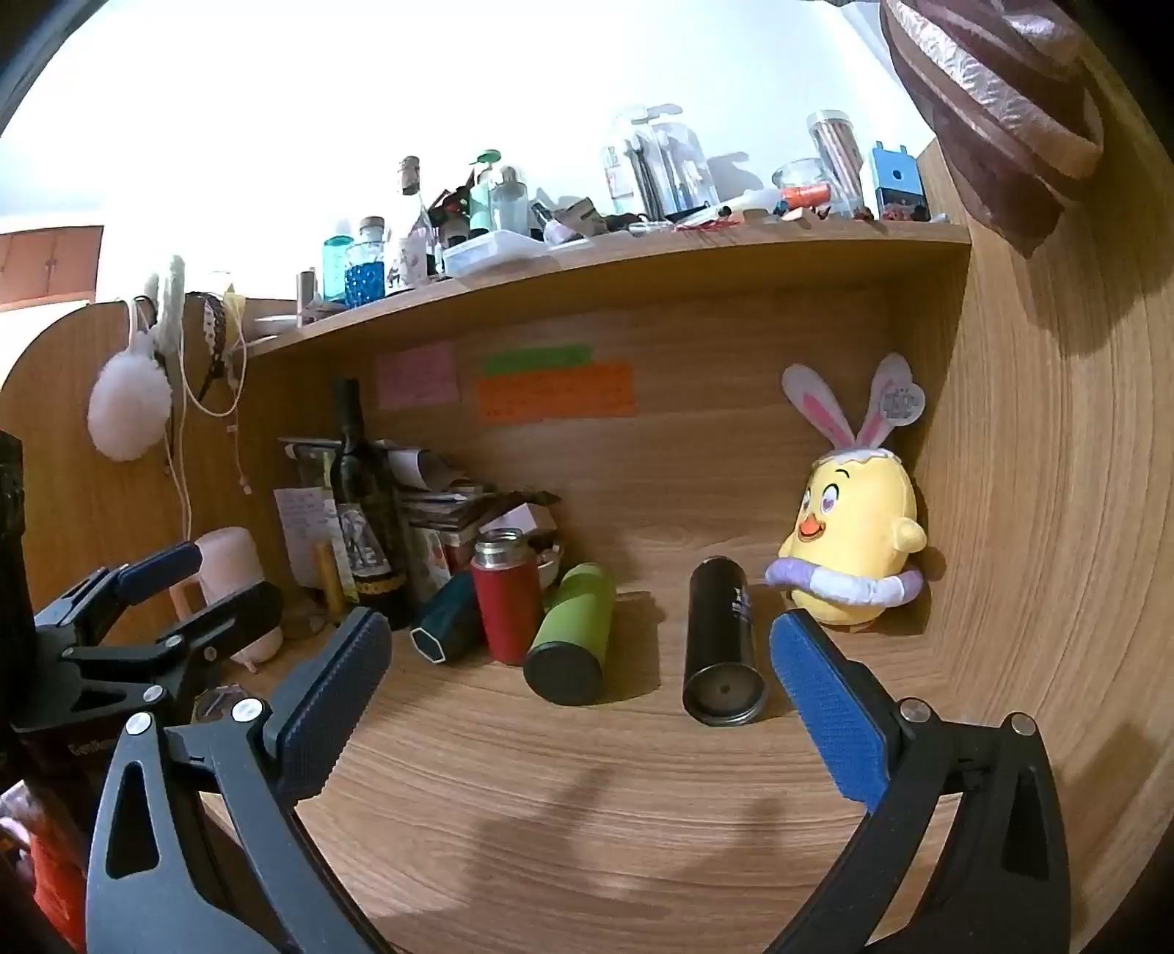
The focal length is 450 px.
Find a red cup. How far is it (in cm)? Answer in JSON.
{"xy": [503, 568], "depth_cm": 39.5}
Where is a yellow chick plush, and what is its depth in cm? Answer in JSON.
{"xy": [841, 561], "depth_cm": 35.1}
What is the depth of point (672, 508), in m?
0.559
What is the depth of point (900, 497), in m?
0.336
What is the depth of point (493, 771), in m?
0.281
